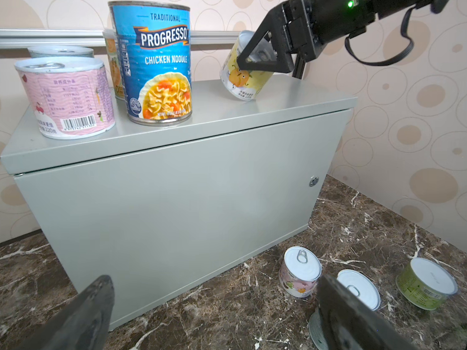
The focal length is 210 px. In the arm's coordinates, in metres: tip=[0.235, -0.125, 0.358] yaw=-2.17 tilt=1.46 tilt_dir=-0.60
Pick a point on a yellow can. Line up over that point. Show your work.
Yellow can: pixel (244, 82)
Spot straight below the gripper: below the image
Gap right in the image ≈ 0.046 m
Gap up in the image ≈ 0.280 m
Image right, in the arm's axes = (cos(yaw), sin(yaw)) = (cos(-2.17), sin(-2.17)) = (-0.564, -0.826)
Image up, in the arm's axes = (-sin(yaw), cos(yaw)) = (0.826, -0.564)
Move = gap right * image right + gap up * image up = 0.046 * (-0.564, -0.826) + 0.280 * (0.826, -0.564) = (0.205, -0.196) m
Goal = tip + move = (0.235, -0.125) + (0.205, -0.196) = (0.440, -0.321) m
Length of the move = sqrt(0.205^2 + (-0.196)^2) = 0.284 m
Lined up before moving (within 0.02 m)? 0.284 >= 0.02, so no
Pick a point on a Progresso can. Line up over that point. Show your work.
Progresso can: pixel (161, 63)
Spot straight below the gripper: below the image
Gap right in the image ≈ -0.057 m
Gap up in the image ≈ 0.185 m
Image right, in the arm's axes = (cos(yaw), sin(yaw)) = (cos(-2.17), sin(-2.17)) = (-0.564, -0.826)
Image up, in the arm's axes = (-sin(yaw), cos(yaw)) = (0.826, -0.564)
Move = gap right * image right + gap up * image up = -0.057 * (-0.564, -0.826) + 0.185 * (0.826, -0.564) = (0.185, -0.057) m
Goal = tip + move = (0.235, -0.125) + (0.185, -0.057) = (0.420, -0.182) m
Length of the move = sqrt(0.185^2 + (-0.057)^2) = 0.194 m
Lined up before moving (within 0.02 m)? 0.194 >= 0.02, so no
